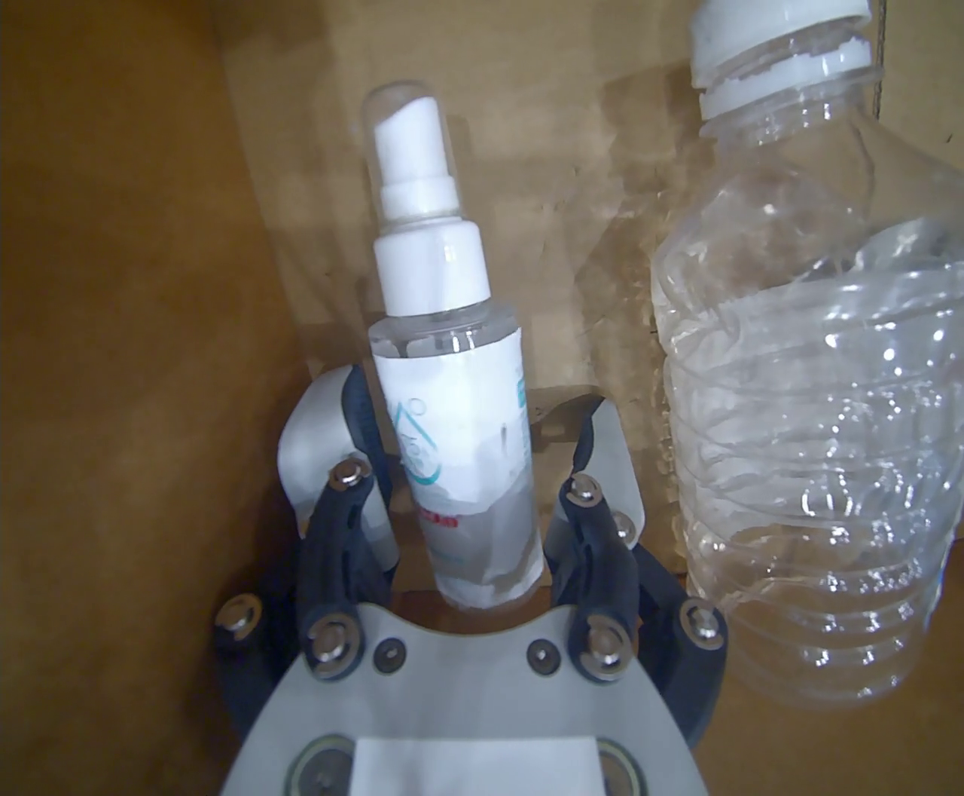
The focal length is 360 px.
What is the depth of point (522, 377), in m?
0.108
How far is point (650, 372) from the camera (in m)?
0.138
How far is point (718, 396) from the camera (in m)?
0.108
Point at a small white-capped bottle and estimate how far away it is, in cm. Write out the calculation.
Position in the image: (446, 349)
Edges: (376, 365), (518, 325)
Apparent size = sqrt((518 - 376)^2 + (365 - 325)^2) = 148 px
True size: about 4.0 cm
Distance from the camera = focal length * true size / apparent size = 360 * 4.0 / 148 = 9.7 cm
